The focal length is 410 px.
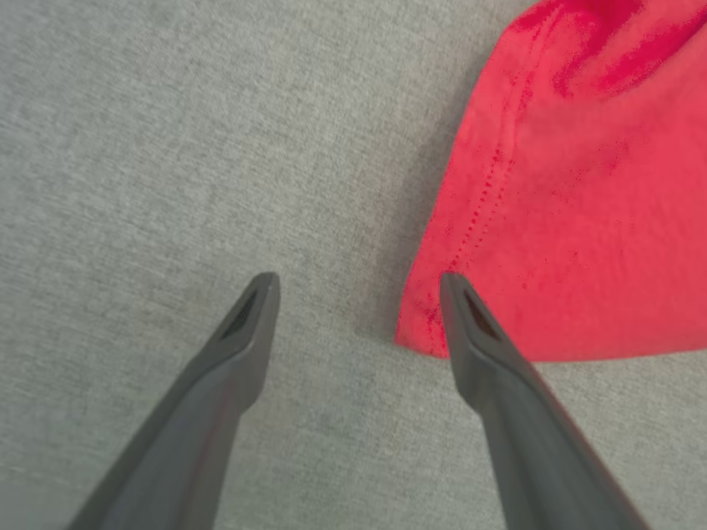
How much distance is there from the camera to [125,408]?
122 millimetres

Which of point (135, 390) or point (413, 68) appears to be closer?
point (135, 390)

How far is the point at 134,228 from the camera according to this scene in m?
0.123

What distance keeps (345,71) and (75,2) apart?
9.0 centimetres

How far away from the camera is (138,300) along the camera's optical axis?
4.83 inches

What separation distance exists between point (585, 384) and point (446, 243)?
3.39 inches

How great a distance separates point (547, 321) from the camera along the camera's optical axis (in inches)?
5.34

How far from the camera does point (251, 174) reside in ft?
0.438

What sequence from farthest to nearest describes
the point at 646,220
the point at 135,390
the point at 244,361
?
the point at 646,220, the point at 135,390, the point at 244,361

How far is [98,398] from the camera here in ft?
0.393

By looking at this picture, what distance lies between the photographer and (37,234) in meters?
0.116

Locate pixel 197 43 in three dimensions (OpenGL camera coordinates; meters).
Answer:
(-0.052, 0.074, -0.134)

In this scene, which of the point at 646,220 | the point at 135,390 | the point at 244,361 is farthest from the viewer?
the point at 646,220

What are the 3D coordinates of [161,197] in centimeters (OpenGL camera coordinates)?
(-6.0, 2.1, -12.6)

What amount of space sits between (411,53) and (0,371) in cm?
17.3

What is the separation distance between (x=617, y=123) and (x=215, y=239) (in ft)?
0.479

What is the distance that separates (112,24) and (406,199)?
0.370ft

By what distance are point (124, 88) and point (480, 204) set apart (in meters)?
0.120

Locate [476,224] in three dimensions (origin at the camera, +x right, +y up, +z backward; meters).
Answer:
(0.040, 0.013, -0.135)

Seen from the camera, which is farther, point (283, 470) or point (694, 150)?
point (694, 150)

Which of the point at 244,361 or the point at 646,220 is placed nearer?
the point at 244,361

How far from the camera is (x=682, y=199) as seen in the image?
0.149 meters

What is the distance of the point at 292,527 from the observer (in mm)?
135
